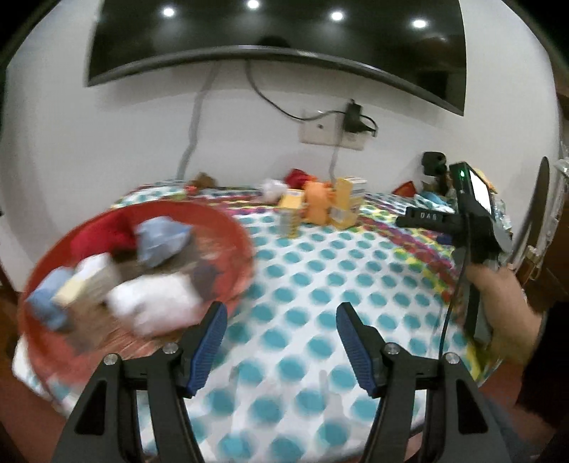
To grasp the small pale yellow box located at 291,204, what opening width is needed? Answer: 0.033 meters
In this image, which is closer: the red cloth located at 111,233 or the small pale yellow box located at 291,204? Answer: The red cloth is closer to the camera.
Could you estimate how far the orange toy located at 319,195 is from the camera? Answer: Around 0.343 meters.
Compute the norm of the vector from the orange toy located at 319,195 to the small pale yellow box located at 291,204. Answer: About 0.059 meters.
